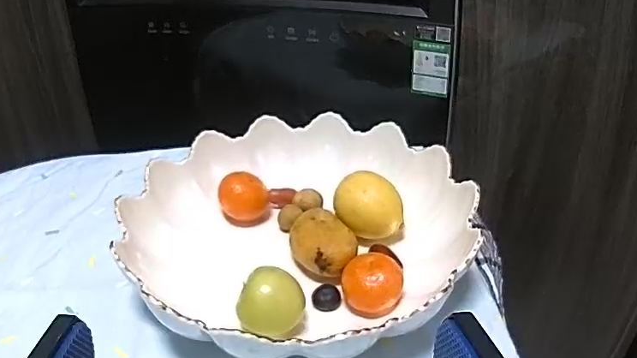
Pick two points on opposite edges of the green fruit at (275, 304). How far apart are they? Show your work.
True span ~ 4.4 cm
Endpoints: (241, 291), (303, 315)
Span in the image = sqrt((303 - 241)**2 + (315 - 291)**2) = 66 px
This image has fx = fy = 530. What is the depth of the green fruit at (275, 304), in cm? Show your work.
Depth = focal length * true span / span in the image = 530 * 4.4 / 66 = 35.3 cm
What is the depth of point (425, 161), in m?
0.449
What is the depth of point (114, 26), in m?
0.747
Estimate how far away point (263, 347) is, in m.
0.292
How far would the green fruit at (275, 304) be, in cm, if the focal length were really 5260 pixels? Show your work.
Depth = focal length * true span / span in the image = 5260 * 4.4 / 66 = 350.7 cm
